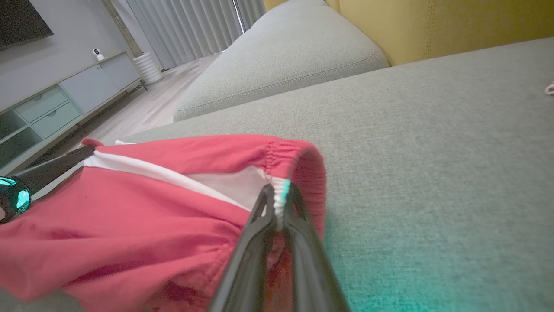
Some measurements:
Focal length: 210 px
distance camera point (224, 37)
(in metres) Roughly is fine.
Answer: 3.27
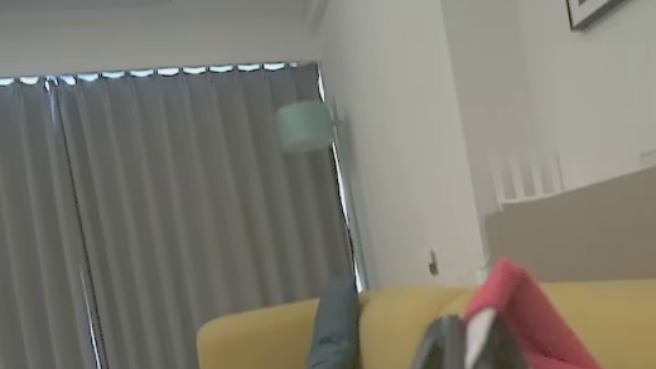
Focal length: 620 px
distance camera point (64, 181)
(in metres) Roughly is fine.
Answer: 3.68
